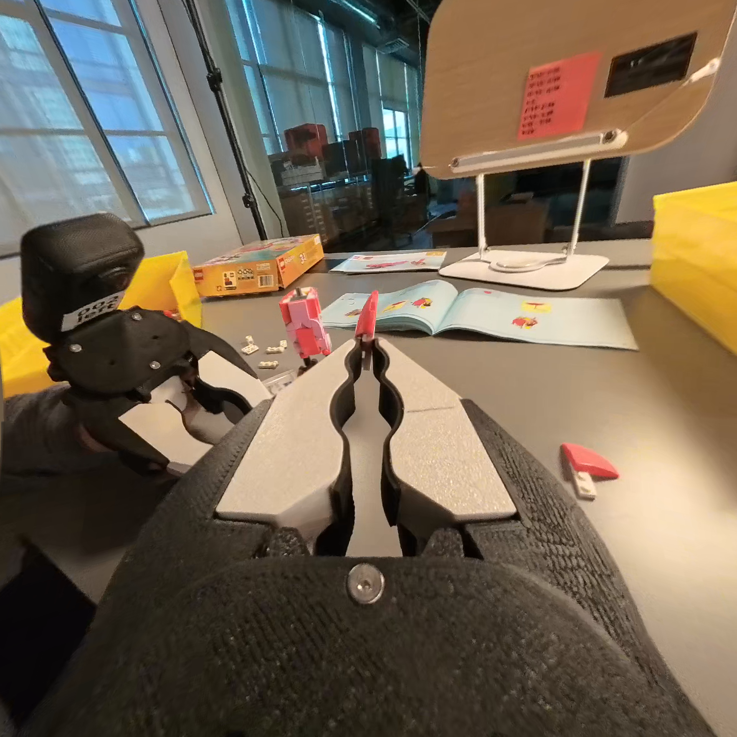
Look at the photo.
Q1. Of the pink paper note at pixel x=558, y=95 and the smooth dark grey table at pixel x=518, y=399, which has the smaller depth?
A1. The smooth dark grey table.

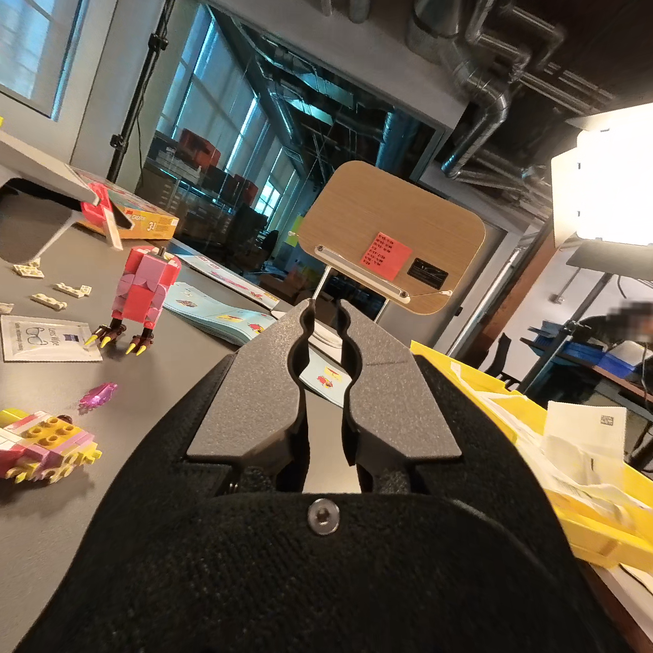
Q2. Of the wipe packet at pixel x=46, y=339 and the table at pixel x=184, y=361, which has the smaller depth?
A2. The wipe packet.

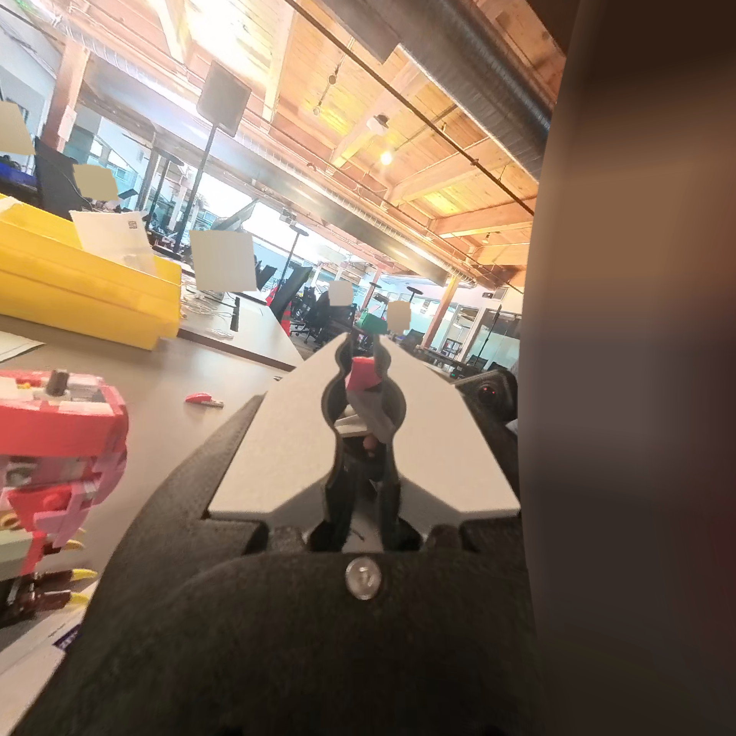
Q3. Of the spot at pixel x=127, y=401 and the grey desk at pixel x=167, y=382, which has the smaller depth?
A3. The spot at pixel x=127, y=401.

